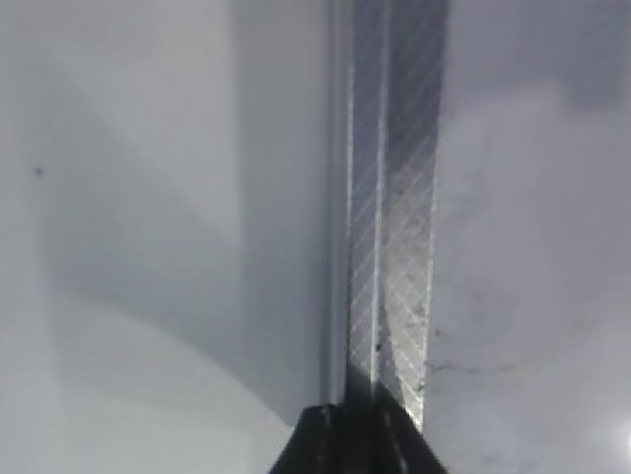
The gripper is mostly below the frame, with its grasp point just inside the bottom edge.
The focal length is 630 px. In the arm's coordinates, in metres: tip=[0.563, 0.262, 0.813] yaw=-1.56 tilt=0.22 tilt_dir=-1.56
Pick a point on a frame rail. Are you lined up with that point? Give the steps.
Frame rail: at (395, 257)
Going straight down, the gripper lands at: (342, 431)
Gap right in the image ≈ 0.010 m
Gap up in the image ≈ 0.037 m
Image right, in the arm's axes = (cos(yaw), sin(yaw)) = (cos(-1.56), sin(-1.56)) = (0.011, -1.000)
Image up, in the arm's axes = (-sin(yaw), cos(yaw)) = (1.000, 0.011)
Move = gap right * image right + gap up * image up = 0.010 * (0.011, -1.000) + 0.037 * (1.000, 0.011) = (0.037, -0.010) m
Target = tip + move = (0.563, 0.262) + (0.037, -0.010) = (0.600, 0.252) m
Distance to move = sqrt(0.037^2 + (-0.010)^2) = 0.038 m
Lined up (within 0.02 m)? 0.038 >= 0.02, so no
